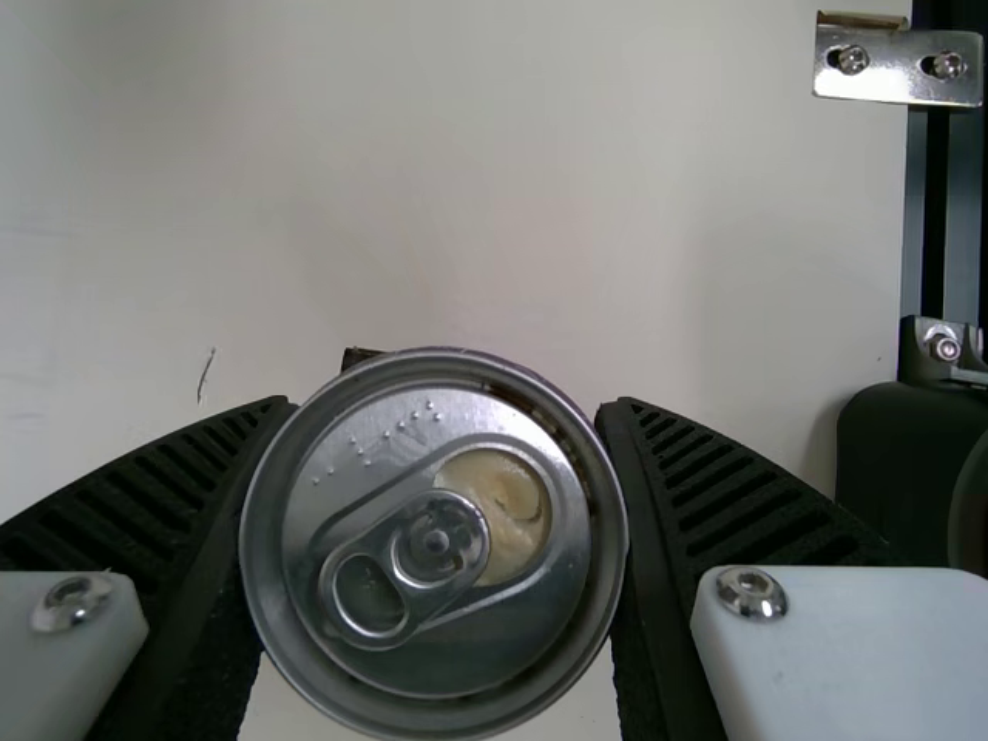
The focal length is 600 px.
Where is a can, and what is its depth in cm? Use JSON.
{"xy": [434, 525], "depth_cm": 8.8}
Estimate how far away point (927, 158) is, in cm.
24.9
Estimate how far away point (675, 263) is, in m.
0.246
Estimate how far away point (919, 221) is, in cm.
24.6
